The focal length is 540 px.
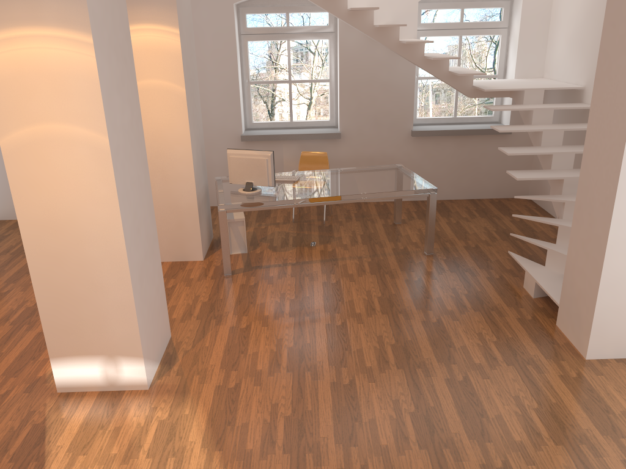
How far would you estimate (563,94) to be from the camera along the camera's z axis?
6541 millimetres

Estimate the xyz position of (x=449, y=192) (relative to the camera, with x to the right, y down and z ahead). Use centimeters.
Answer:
(191, -59, 763)

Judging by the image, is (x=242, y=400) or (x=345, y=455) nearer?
(x=345, y=455)

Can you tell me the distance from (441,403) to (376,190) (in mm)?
2532

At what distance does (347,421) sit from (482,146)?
5.10 m

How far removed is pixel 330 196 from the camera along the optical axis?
17.7 feet

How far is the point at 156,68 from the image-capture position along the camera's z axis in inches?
202

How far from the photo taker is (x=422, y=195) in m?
5.60

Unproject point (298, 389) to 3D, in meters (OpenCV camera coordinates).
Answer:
(-0.10, 1.07, 3.72)

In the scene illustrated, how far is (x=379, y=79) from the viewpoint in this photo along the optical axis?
23.2ft

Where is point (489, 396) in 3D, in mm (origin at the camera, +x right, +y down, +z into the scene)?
(1174, 1080, 3608)

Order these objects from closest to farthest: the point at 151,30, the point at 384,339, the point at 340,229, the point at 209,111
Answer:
1. the point at 384,339
2. the point at 151,30
3. the point at 340,229
4. the point at 209,111

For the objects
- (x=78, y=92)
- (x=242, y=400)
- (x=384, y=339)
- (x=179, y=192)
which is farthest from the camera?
(x=179, y=192)

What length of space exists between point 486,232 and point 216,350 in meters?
3.71

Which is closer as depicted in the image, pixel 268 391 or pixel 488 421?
pixel 488 421

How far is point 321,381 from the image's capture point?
381cm

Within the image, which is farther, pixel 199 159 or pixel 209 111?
pixel 209 111

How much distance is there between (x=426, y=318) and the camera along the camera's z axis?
4.59 meters

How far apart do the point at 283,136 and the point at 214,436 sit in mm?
4671

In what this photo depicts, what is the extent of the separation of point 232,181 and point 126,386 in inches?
101

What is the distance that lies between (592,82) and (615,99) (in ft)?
8.99

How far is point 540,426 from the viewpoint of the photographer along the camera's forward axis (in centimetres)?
333

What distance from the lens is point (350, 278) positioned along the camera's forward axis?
534cm
